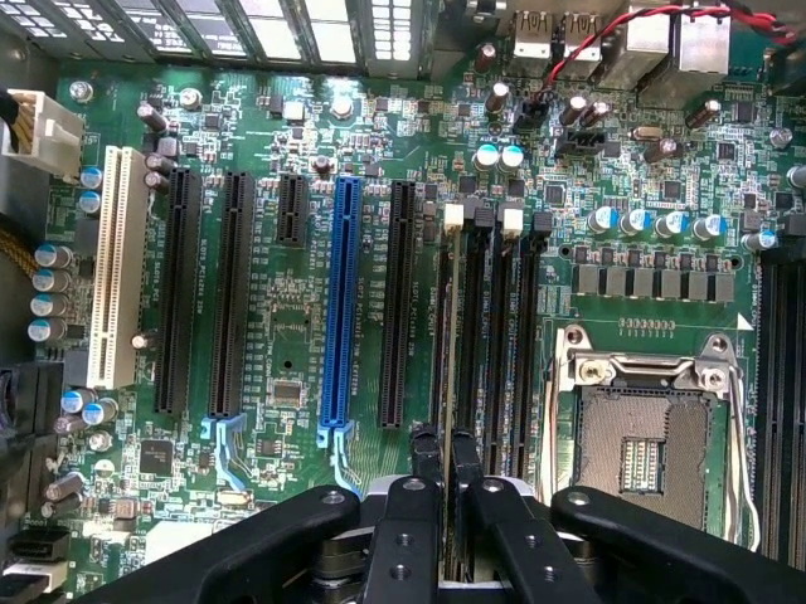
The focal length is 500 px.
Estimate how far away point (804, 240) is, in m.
0.17
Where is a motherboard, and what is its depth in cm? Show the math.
Location: (320, 267)
Edges: (30, 331), (759, 297)
Span in pixels = √((759 − 30)² + (331 − 297)²) = 730 px
Physical span ≈ 27.3 cm
Depth = focal length × physical span ÷ span in pixels = 500 × 27.3 ÷ 730 = 18.7 cm
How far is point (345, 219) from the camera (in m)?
0.18
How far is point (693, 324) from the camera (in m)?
0.19
